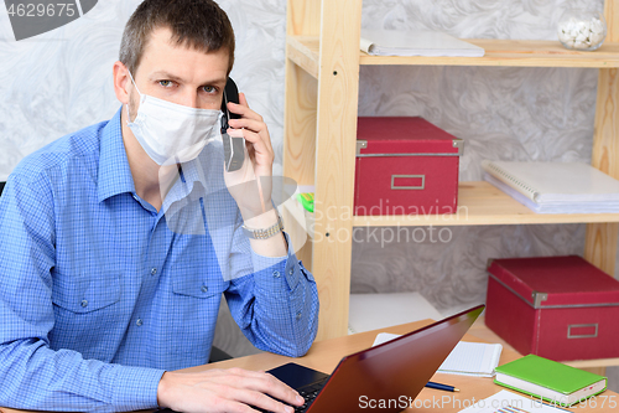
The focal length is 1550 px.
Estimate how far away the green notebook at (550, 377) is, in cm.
275.4
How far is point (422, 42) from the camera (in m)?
3.207
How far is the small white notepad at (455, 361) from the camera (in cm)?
285.0
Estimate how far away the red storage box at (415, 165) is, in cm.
329.5
